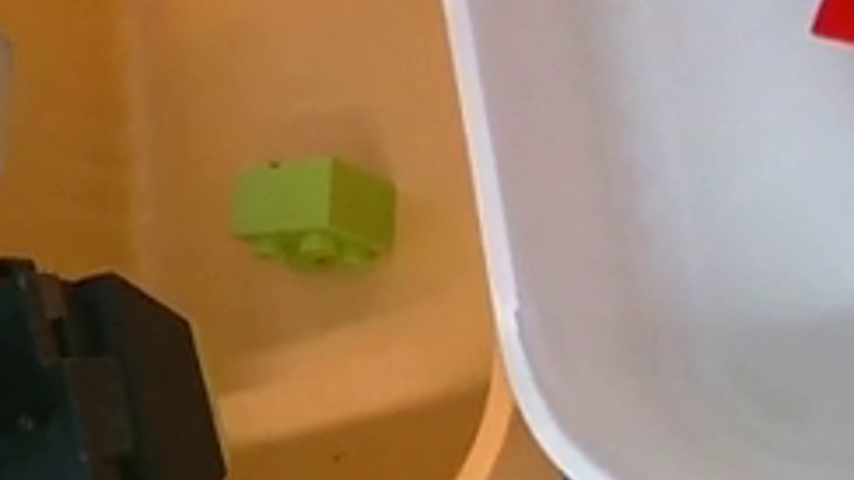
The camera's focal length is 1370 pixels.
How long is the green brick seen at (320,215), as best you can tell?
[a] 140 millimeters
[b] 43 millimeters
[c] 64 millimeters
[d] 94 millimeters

b

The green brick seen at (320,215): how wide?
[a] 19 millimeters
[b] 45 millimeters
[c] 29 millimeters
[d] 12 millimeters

c

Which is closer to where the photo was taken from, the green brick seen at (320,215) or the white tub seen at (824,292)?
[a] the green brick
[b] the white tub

b

